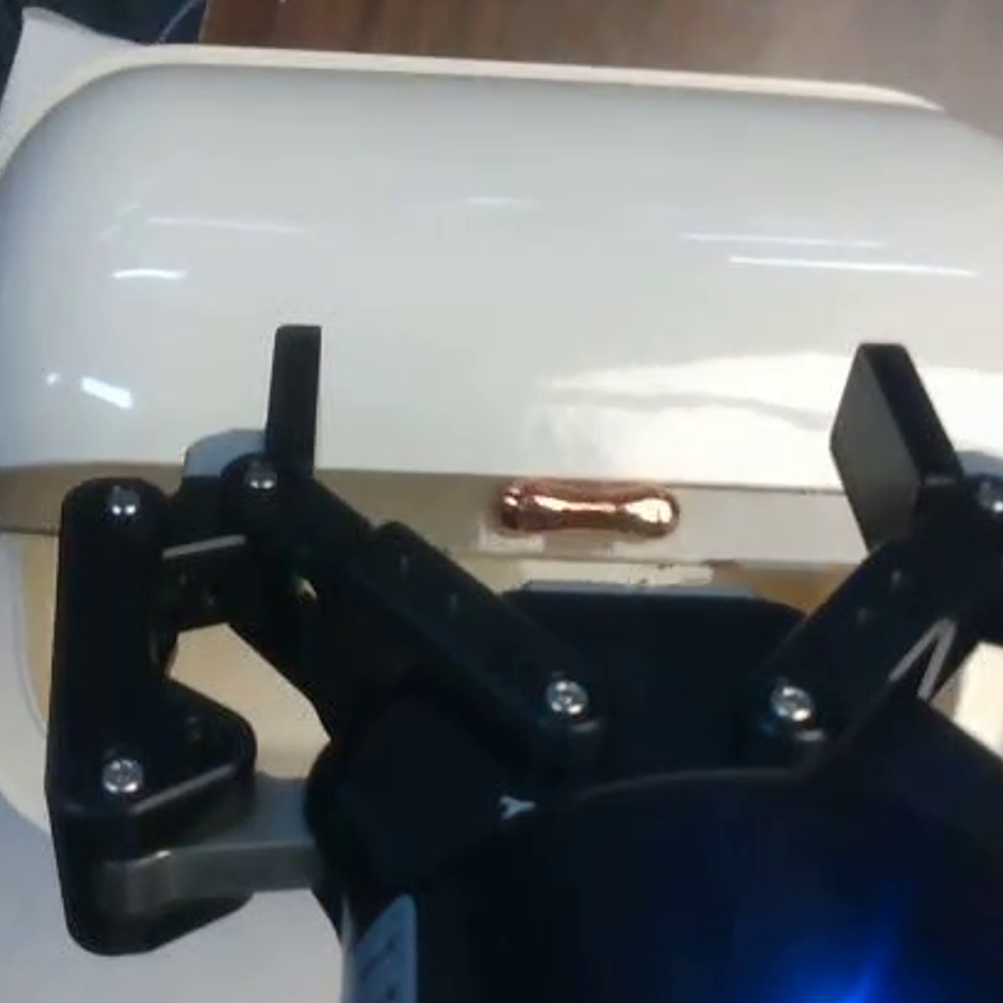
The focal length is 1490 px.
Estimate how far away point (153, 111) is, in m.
0.395
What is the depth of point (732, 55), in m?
0.648
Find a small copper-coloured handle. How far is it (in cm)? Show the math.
Pixel: (533, 503)
Opposite edges: (498, 506), (677, 512)
Span in pixels = √((677 - 498)² + (512 - 506)²) = 179 px
Physical span ≈ 4.3 cm
Depth = focal length · physical span / span in pixels = 1490 · 4.3 / 179 = 35.8 cm
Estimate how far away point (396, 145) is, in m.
0.390
